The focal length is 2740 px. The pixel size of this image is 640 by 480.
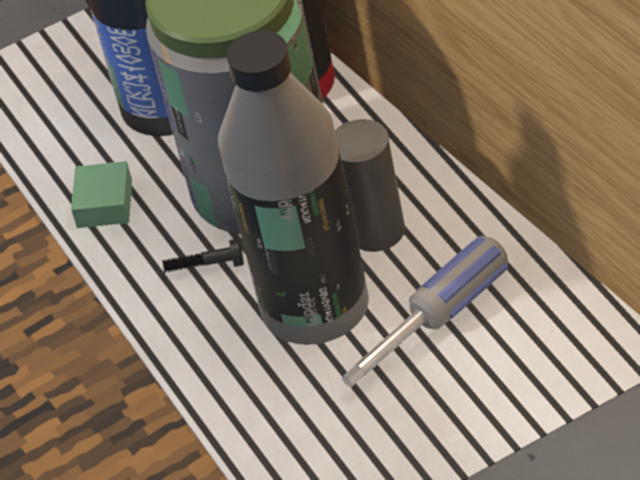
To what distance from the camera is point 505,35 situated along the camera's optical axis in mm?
1383

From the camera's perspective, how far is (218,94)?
142.3cm

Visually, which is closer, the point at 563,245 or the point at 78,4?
the point at 563,245

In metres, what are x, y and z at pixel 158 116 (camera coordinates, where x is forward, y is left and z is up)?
(1.562, 0.092, 0.071)

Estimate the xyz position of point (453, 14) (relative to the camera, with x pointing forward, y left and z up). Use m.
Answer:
(1.423, -0.069, 0.117)

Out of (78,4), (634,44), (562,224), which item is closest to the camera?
(634,44)

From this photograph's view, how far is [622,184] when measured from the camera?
136.0cm

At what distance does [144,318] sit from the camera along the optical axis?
1.48 m

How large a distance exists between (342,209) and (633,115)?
17.0cm

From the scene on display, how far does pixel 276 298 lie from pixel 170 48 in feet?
0.46

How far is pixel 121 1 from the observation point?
1.50 m

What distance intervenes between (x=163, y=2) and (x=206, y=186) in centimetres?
11.4

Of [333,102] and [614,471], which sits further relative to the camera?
[333,102]

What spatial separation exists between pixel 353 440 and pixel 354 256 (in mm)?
98

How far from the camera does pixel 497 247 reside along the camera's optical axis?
4.742 feet

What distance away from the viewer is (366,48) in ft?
5.09

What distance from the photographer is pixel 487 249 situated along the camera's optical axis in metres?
1.44
